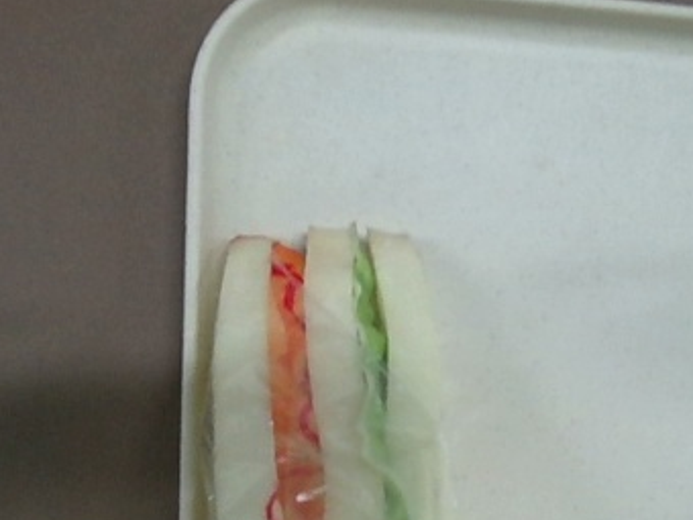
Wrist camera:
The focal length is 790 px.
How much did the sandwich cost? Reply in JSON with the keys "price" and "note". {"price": null, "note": "The price can't be told from the photo."}
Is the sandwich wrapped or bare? Wrapped in clear plastic
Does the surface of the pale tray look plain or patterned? Mostly plain, with faint speckles
Compare the depth of pixel <441, 188> and the sandwich located at <323, 482>; which is closer to the camera? the sandwich located at <323, 482>
Depth of pixel <687, 180> from the viewer (m)? 0.228 meters
what depth is pixel <374, 121> at
[m] 0.226 meters
